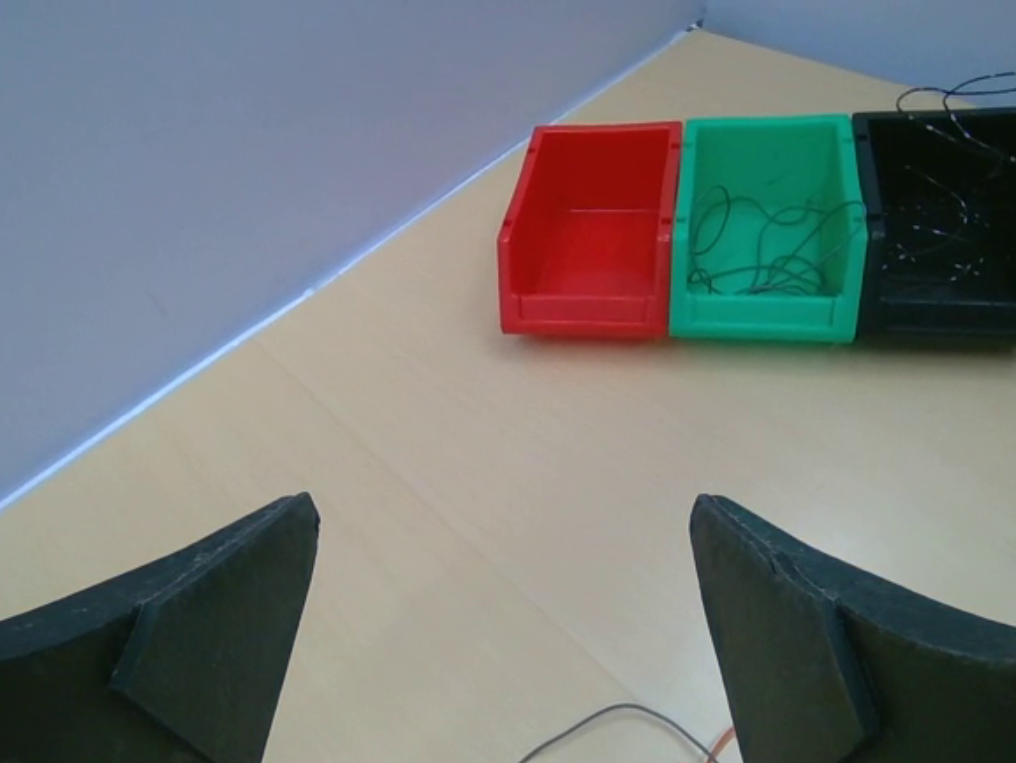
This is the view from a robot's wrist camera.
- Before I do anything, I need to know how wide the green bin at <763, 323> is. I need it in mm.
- 119 millimetres
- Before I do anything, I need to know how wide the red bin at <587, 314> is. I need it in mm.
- 119 millimetres
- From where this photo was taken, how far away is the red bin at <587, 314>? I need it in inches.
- 19.2 inches
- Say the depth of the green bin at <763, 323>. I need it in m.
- 0.460 metres
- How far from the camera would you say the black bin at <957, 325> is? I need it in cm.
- 43.3 centimetres
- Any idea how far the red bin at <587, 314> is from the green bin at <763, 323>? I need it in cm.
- 11.9 centimetres
